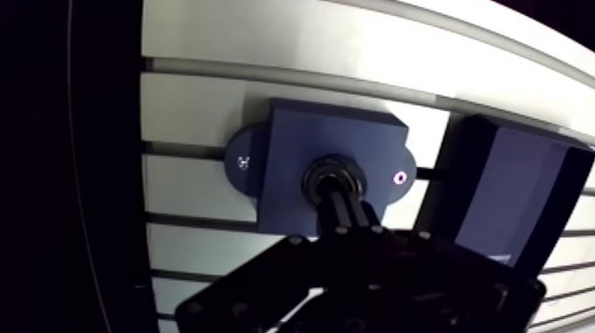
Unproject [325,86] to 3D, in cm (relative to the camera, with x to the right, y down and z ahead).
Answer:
(1.7, -4.6, 20.3)

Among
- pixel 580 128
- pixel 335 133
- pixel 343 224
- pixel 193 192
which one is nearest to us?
pixel 343 224

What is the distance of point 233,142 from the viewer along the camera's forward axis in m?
0.194

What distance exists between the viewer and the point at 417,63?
0.197 m

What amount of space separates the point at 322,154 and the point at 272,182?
0.030 m

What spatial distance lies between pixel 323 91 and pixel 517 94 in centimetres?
14.2

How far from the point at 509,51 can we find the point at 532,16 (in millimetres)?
32

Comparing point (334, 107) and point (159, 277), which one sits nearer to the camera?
point (334, 107)

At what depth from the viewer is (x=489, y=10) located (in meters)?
0.187

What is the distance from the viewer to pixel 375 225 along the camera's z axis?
0.495 feet

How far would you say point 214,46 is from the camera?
0.179 m

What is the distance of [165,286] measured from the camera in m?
0.246

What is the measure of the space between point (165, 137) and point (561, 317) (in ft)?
1.806

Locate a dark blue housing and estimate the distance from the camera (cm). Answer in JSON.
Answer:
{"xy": [287, 146], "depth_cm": 18.3}

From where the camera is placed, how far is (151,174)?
0.676ft

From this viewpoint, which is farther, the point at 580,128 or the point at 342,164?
the point at 580,128

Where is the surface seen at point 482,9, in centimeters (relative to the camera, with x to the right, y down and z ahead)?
(11.7, -9.8, 18.7)

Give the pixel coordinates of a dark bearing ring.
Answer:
[317, 176]

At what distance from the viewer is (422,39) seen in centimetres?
19.1
